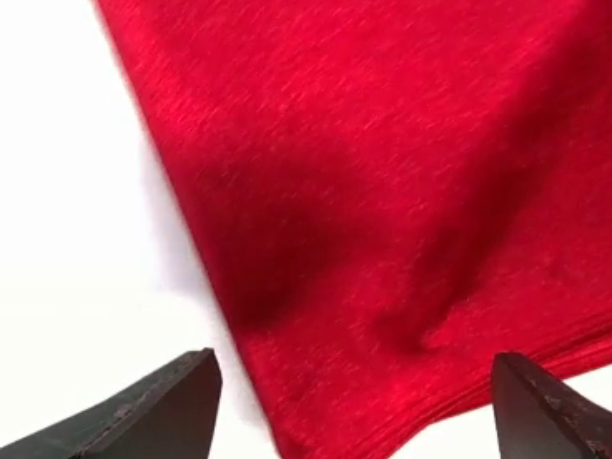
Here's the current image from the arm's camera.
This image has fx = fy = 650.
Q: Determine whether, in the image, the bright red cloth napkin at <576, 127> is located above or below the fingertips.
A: Above
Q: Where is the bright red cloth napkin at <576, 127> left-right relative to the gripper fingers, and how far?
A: 6.3cm right
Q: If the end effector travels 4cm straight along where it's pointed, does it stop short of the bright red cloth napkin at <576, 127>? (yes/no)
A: Yes
